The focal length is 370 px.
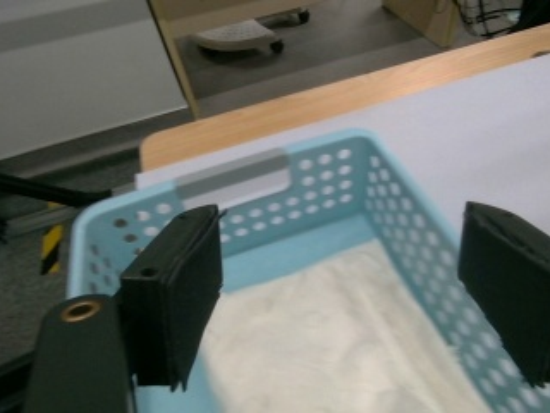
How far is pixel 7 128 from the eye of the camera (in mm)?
1336

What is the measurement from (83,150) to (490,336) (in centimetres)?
156.2

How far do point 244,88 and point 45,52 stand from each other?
71.9 centimetres

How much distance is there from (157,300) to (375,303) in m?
0.211

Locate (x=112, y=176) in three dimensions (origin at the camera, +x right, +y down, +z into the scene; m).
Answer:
(-0.576, -0.107, 1.375)

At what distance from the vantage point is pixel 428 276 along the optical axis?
236mm

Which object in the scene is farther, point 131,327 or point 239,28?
point 239,28

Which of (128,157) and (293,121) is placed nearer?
(293,121)

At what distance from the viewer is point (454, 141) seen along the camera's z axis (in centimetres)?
36.8

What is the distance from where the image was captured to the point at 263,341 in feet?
0.768

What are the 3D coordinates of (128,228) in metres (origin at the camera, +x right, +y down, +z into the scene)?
(-0.102, 0.015, 0.269)

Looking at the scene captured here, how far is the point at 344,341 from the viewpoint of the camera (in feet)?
0.764

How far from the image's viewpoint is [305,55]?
68.71 inches

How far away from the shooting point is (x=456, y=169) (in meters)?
0.344

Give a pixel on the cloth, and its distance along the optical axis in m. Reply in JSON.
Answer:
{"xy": [342, 327], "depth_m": 0.242}

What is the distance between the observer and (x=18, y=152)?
140.7 cm

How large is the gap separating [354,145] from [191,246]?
0.697 feet

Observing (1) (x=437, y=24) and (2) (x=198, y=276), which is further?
(1) (x=437, y=24)
